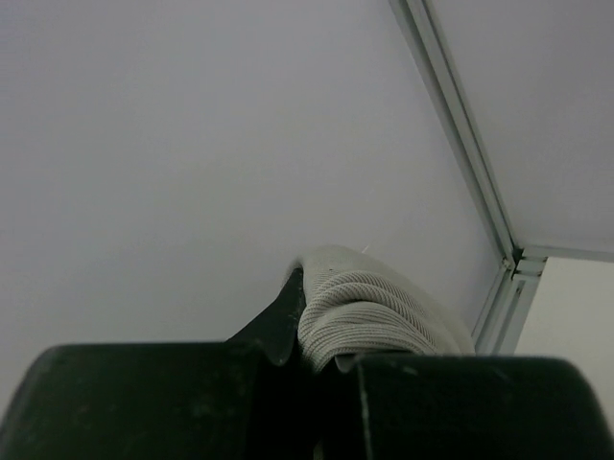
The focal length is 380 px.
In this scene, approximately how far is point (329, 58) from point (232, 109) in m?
0.123

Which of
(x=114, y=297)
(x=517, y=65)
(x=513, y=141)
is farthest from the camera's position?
(x=513, y=141)

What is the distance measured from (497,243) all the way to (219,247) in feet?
1.624

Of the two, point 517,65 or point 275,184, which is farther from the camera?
point 517,65

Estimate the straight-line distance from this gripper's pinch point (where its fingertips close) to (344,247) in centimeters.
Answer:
24.3

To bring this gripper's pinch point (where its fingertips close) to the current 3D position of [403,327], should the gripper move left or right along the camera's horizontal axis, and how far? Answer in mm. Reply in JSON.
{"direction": "right", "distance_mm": 21}

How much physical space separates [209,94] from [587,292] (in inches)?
21.09

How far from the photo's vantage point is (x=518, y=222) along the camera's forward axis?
1.933ft

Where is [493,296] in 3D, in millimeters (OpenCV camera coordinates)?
(288, 105, 591)

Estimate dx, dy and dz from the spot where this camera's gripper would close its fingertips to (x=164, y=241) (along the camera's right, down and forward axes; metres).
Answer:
(-0.108, -0.011, 0.123)

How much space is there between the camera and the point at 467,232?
0.554 meters

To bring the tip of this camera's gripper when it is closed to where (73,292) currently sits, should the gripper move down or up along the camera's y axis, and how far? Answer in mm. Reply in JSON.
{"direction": "down", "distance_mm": 21}

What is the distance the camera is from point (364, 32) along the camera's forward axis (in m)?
0.390

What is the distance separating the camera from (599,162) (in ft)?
1.469

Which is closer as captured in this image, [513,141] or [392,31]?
[392,31]

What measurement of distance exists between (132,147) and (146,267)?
0.277 ft

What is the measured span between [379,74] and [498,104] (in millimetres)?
169

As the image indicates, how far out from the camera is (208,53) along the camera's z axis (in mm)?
285

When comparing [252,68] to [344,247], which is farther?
[344,247]

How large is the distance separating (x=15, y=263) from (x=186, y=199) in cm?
11.0

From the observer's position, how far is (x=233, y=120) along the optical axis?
302 millimetres

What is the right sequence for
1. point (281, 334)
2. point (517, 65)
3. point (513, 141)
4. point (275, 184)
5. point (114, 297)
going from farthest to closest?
point (513, 141) → point (517, 65) → point (275, 184) → point (114, 297) → point (281, 334)

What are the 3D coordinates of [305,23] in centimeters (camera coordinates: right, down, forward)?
(-0.6, -19.0, 34.1)

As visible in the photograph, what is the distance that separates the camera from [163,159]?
0.268 m

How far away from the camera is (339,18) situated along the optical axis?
367 mm

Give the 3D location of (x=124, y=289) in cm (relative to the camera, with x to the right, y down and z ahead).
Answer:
(-12.9, 4.1, 25.7)

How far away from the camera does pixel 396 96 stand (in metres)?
0.431
